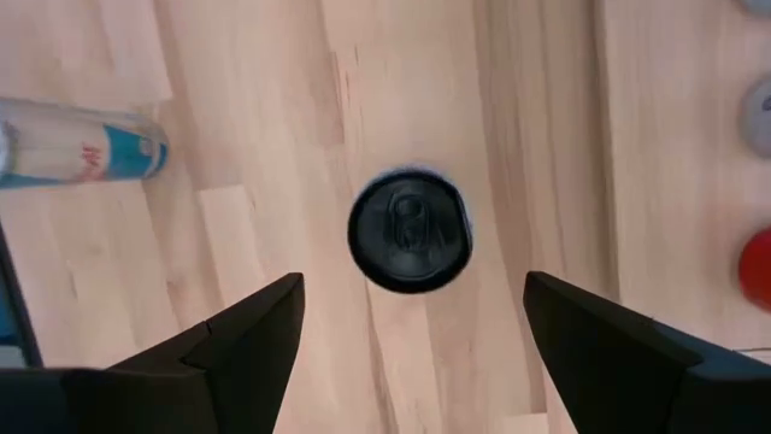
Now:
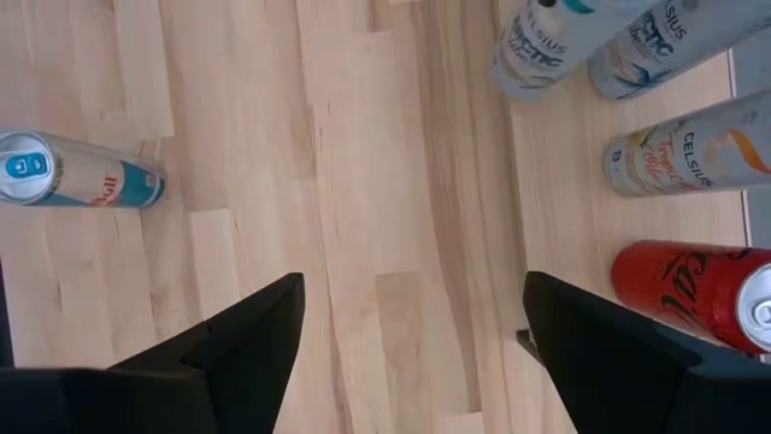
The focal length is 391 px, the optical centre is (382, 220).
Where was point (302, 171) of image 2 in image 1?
[327, 135]
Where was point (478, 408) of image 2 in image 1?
[543, 407]
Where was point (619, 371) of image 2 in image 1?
on the gripper
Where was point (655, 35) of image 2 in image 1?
out of view
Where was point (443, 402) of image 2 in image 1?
[501, 401]
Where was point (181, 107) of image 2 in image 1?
[176, 61]
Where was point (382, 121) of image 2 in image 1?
[425, 64]
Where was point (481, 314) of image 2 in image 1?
hidden
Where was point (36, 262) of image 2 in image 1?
[43, 248]
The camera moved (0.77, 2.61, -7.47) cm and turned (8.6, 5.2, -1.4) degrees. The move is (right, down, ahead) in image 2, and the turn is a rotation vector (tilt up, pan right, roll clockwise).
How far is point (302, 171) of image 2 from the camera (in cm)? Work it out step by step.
Match in image 1: (327, 135)
Lens distortion: small
Corrected for the turn = (327, 135) rotated by (-8.6, -5.2, 1.4) degrees = (293, 192)
Shift in y = 192 - 171 = 21 px
Pixels from centre = 192 - 220 = -28 px
Depth = (focal length * move down - pixels from centre * move ahead) / shift = (391 * 2.61 - (-28) * (-7.47)) / 21 = (1020.51 - 209.16) / 21 = 811.35 / 21 = 38.6 cm
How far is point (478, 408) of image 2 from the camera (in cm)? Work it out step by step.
Match in image 1: (543, 407)
Lens distortion: small
Corrected for the turn = (543, 407) rotated by (-8.6, -5.2, 1.4) degrees = (509, 481)
Shift in y = 481 - 408 = 73 px
Pixels from centre = 481 - 220 = 261 px
Depth = (focal length * move down - pixels from centre * move ahead) / shift = (391 * 2.61 - 261 * (-7.47)) / 73 = (1020.51 - (-1949.67)) / 73 = 2970.18 / 73 = 40.7 cm
